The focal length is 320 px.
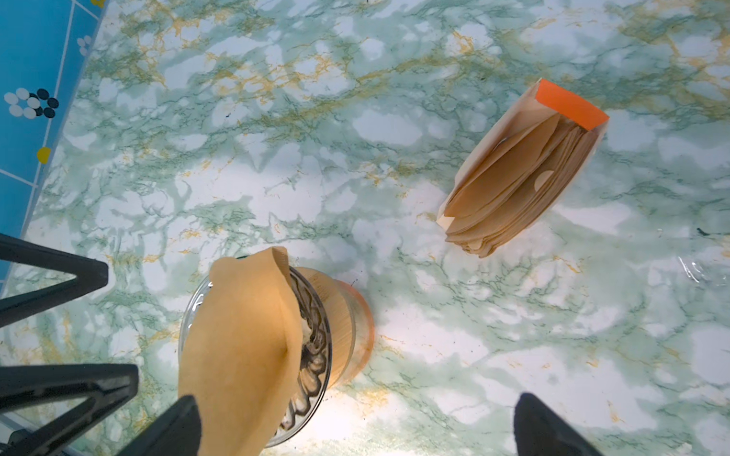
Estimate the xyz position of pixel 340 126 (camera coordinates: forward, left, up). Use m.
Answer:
(0.401, 0.030, 0.119)

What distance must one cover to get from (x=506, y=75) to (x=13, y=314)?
45.2 cm

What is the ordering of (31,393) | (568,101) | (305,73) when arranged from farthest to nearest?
(305,73) → (568,101) → (31,393)

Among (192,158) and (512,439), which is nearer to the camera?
(512,439)

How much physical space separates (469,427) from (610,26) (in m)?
0.41

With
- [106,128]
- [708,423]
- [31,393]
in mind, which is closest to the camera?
[31,393]

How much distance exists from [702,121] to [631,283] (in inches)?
6.36

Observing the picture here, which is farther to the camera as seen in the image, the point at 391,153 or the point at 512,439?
the point at 391,153

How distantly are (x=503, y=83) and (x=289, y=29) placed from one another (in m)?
0.30

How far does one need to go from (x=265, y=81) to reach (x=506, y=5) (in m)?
0.31

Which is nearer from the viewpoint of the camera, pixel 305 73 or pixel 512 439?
pixel 512 439

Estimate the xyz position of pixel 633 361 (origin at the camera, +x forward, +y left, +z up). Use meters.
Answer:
(0.290, -0.236, -0.111)

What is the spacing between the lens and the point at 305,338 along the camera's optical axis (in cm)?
19.3

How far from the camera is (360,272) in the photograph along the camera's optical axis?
36.2cm

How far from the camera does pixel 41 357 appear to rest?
0.45 meters

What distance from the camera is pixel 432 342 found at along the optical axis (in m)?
0.33

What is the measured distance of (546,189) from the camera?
0.824 feet

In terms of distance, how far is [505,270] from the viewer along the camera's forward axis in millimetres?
327

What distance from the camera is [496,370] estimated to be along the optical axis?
1.028 feet

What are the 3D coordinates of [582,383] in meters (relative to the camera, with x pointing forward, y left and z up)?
(0.296, -0.196, -0.132)

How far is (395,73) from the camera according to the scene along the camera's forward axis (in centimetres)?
39.7

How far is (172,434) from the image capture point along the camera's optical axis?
77mm

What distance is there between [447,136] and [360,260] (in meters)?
0.16
